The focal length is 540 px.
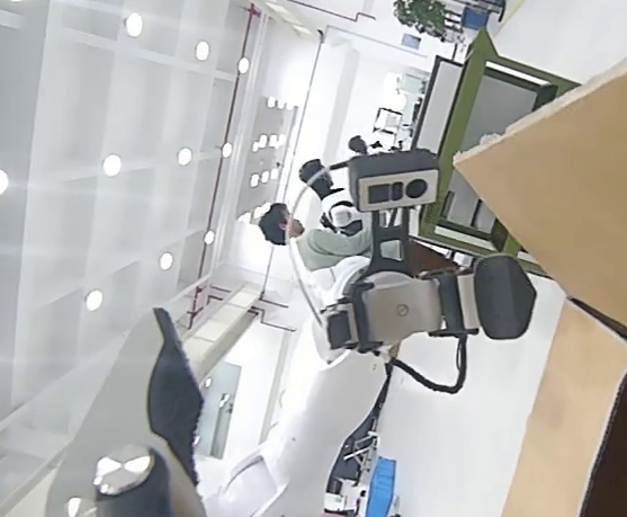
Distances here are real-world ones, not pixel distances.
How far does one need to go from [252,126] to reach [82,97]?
227.3cm

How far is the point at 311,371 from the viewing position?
1.781 feet

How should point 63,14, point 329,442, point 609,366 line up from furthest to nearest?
point 63,14, point 329,442, point 609,366

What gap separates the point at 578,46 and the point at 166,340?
3479 mm

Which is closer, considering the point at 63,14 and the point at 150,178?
the point at 63,14

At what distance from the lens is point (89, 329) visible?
264.30 inches

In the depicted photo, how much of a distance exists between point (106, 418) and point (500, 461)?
2.664 metres

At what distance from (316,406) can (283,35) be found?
7541mm

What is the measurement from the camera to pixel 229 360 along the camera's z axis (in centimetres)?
707.2

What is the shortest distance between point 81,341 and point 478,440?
16.876ft

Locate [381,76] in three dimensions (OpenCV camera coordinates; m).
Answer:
(0.782, -2.267, 6.800)

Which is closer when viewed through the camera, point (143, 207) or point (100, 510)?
point (100, 510)

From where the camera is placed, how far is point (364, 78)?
22.668 ft

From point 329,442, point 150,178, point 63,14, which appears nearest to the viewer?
point 329,442

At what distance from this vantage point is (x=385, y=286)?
374mm

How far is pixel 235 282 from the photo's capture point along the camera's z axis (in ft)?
25.610

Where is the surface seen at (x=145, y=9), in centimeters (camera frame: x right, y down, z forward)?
(-179.1, -266.3, 638.5)

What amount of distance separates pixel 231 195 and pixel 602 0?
5.817 meters

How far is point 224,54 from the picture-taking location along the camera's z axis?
24.725 feet

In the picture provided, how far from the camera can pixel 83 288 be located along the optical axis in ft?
21.429

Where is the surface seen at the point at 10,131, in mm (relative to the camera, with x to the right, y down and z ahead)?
(-2618, -1101, 5396)

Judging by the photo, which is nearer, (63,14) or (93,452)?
(93,452)

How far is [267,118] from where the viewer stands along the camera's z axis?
25.130 feet
